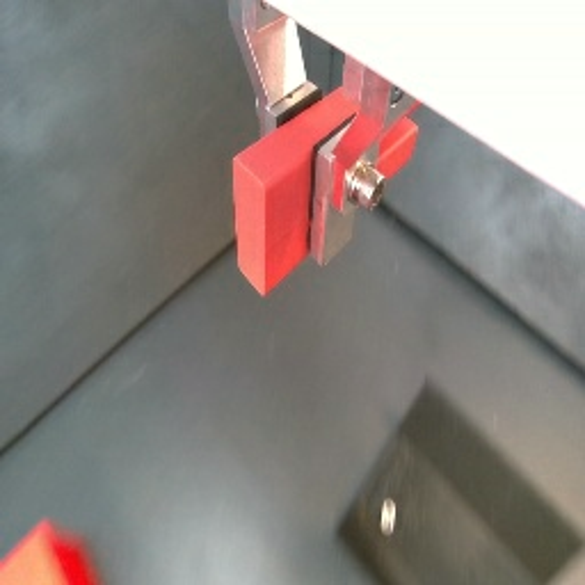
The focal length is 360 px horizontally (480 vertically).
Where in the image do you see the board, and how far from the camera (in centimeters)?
(35,561), 20.3 centimeters

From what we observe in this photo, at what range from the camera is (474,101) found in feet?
0.227

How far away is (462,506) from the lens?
0.259 m

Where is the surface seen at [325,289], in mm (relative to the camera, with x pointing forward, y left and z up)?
(349, -39, 4)

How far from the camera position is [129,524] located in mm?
257

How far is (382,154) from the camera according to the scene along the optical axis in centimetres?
14.7

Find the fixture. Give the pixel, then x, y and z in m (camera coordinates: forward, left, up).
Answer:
(430,492), at (0.263, -0.107, -0.110)

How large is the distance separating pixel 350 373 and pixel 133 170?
230mm

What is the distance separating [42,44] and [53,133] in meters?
0.049

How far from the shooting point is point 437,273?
360 mm

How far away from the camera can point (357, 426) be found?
0.291m

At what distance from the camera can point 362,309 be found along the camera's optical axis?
34.0cm

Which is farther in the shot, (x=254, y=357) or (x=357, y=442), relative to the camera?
(x=254, y=357)

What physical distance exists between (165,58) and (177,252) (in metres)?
0.130

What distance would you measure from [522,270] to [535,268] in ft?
0.035

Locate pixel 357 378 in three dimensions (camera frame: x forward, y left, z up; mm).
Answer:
(309, -62, -54)

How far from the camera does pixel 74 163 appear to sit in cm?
28.4

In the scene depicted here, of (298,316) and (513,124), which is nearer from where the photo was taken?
(513,124)

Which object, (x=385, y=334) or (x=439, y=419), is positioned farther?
(x=385, y=334)
